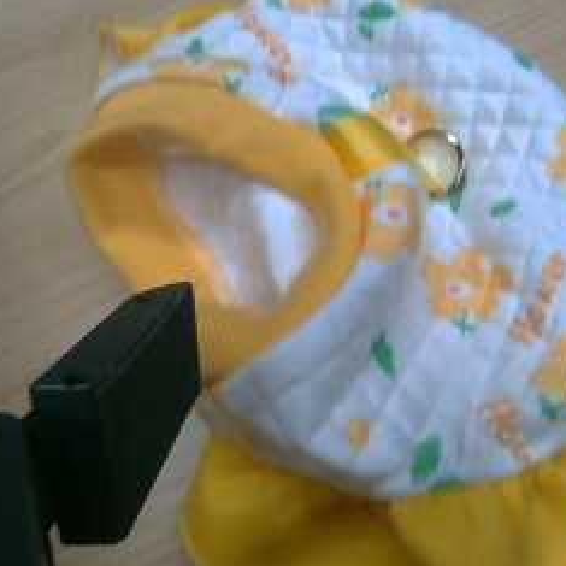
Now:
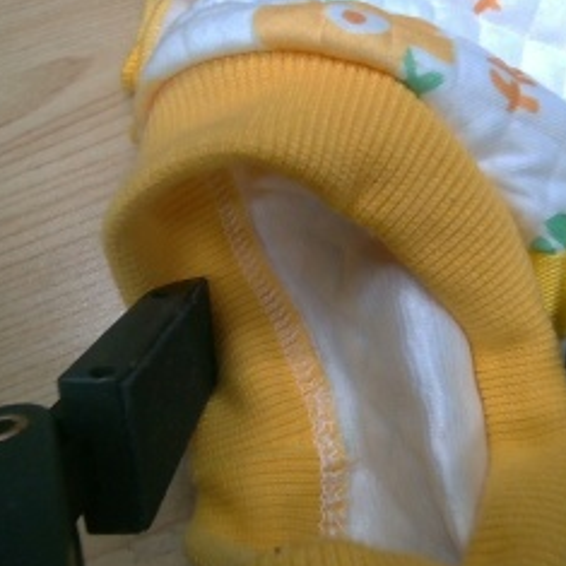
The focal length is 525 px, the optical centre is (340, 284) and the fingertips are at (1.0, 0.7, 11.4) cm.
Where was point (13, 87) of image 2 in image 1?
[19, 153]
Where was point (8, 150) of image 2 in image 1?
[20, 188]
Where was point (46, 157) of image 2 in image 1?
[45, 188]
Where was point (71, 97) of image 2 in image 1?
[56, 153]
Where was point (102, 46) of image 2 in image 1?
[73, 122]
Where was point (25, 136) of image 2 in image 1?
[30, 178]
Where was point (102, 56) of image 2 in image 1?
[73, 127]
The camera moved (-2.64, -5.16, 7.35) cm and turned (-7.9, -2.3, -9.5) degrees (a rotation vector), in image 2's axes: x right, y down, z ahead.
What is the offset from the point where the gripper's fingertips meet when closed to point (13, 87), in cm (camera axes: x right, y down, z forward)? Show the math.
Same point in image 1: (19, 153)
Lens distortion: small
Corrected for the turn = (19, 153) rotated by (7.9, 2.3, 9.5) degrees = (64, 25)
Shift in y = 25 - 87 = -62 px
Pixels from centre = 25 - 284 = -259 px
Depth = (focal length * move down - pixels from centre * move ahead) / shift = (525 * (-5.16) - (-259) * 7.35) / (-62) = (-2709 - (-1903.65)) / (-62) = -805.35 / (-62) = 13.0 cm
Right of the camera ≈ -8.2 cm
Down from the camera ≈ -5.0 cm
Offset = (right, down, depth) - fingertips = (-8.2, -5.0, 13.0) - (1.0, 0.7, 11.4) = (-9.2, -5.7, 1.6) cm
If I closed now, would that point be between the fingertips? no
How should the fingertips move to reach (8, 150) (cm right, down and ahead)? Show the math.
Same point in image 1: (20, 188)
Lens distortion: small
Corrected for the turn = (20, 188) rotated by (7.9, 2.3, 9.5) degrees = (62, 63)
Shift in y = 63 - 150 = -87 px
Pixels from centre = 63 - 284 = -221 px
Depth = (focal length * move down - pixels from centre * move ahead) / shift = (525 * (-5.16) - (-221) * 7.35) / (-87) = (-2709 - (-1624.35)) / (-87) = -1084.65 / (-87) = 12.5 cm
Right of the camera = (x - centre x) * depth / focal length = (8 - 340) * 12.5 / 525 = -7.9 cm
Down from the camera = (y - centre y) * depth / focal length = (150 - 284) * 12.5 / 525 = -3.2 cm
Offset = (right, down, depth) - fingertips = (-7.9, -3.2, 12.5) - (1.0, 0.7, 11.4) = (-8.9, -3.9, 1.1) cm
If I closed now, would that point be between the fingertips? no
